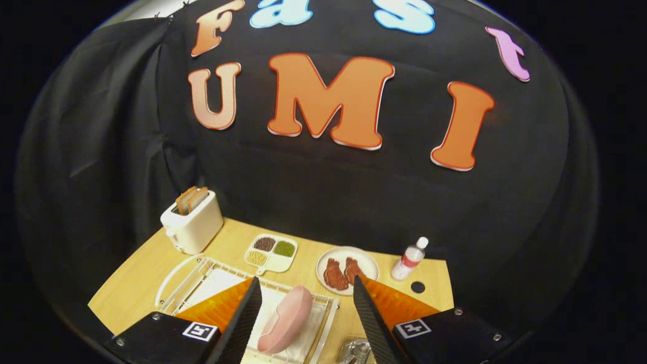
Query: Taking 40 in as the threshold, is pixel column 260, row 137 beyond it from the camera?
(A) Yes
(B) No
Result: B
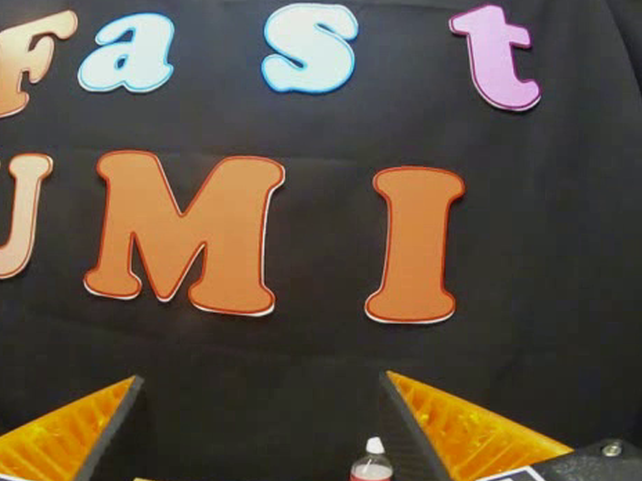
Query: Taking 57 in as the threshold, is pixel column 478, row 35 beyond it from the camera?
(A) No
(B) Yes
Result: A
